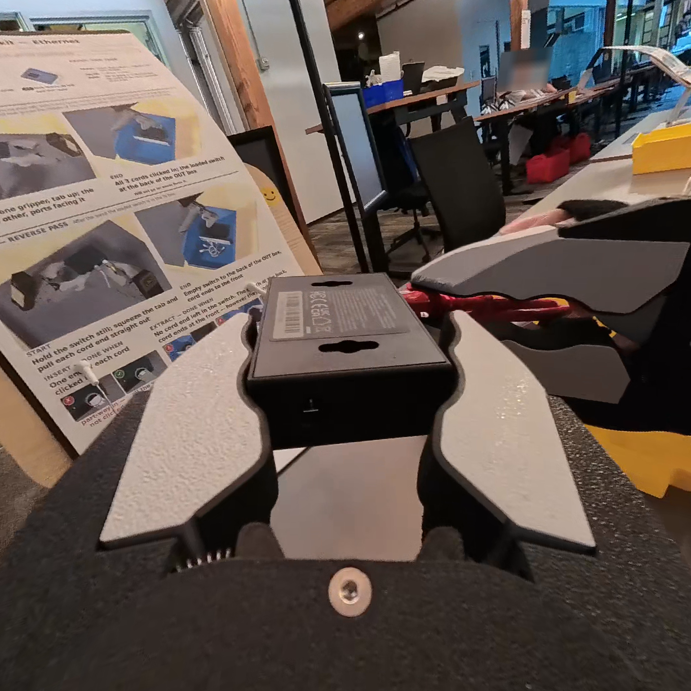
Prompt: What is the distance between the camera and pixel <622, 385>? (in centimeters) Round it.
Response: 14 cm

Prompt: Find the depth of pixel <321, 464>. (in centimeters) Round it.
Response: 45 cm

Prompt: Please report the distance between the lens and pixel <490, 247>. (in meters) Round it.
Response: 0.13 m

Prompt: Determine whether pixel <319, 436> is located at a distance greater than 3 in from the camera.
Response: yep

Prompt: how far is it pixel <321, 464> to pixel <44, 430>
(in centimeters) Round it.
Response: 27 cm

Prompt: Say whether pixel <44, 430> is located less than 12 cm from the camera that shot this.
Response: nope

